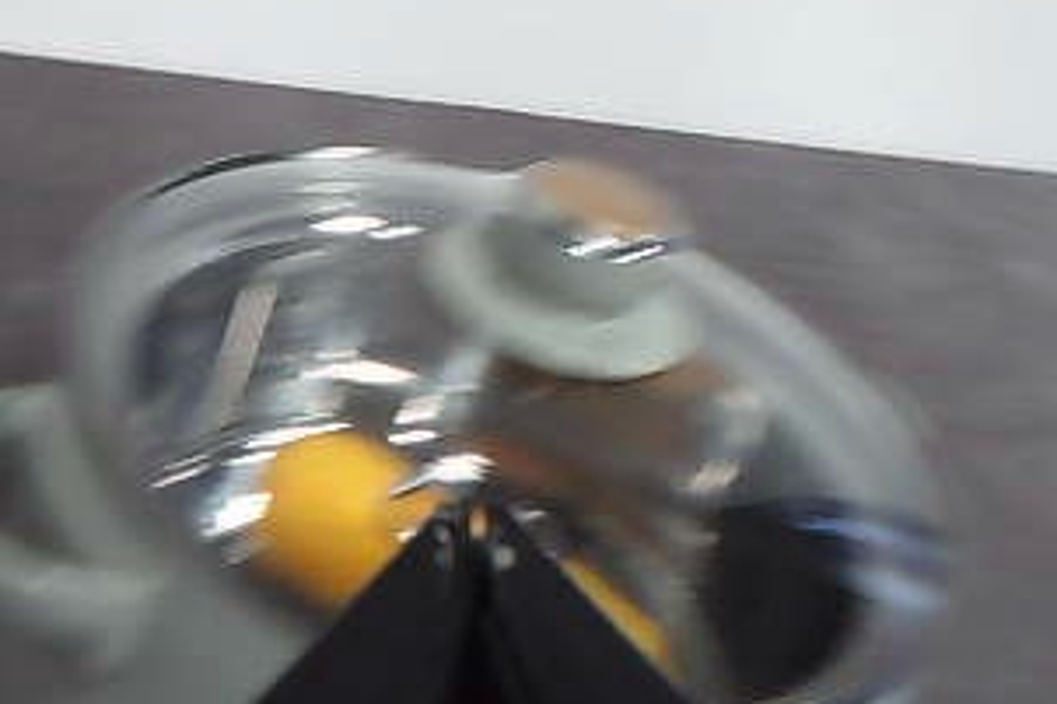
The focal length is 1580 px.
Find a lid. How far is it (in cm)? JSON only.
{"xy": [316, 337], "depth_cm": 46.9}
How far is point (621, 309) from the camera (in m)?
0.387
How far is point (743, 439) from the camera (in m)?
0.491
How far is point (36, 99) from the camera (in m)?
0.767
